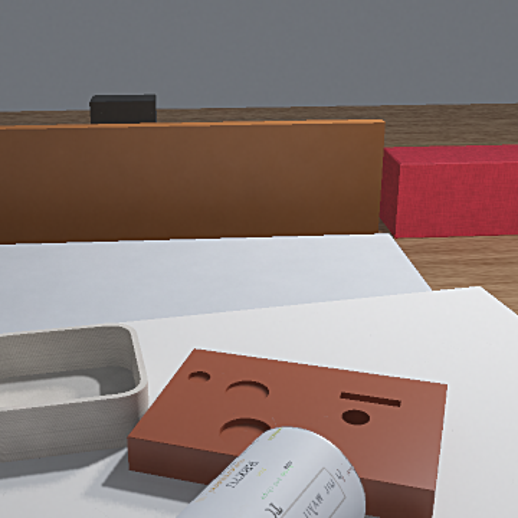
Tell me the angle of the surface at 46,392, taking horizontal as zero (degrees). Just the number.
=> 0
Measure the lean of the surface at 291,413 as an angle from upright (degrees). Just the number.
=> 90
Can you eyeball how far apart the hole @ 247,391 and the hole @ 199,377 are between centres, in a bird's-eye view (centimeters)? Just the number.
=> 4.0
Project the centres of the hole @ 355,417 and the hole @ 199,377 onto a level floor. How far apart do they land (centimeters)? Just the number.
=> 12.0
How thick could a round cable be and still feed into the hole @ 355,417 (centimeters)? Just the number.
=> 1.9
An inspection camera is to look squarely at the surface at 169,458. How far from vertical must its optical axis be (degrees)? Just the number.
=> 90
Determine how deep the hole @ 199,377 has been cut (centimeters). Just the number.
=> 0.4
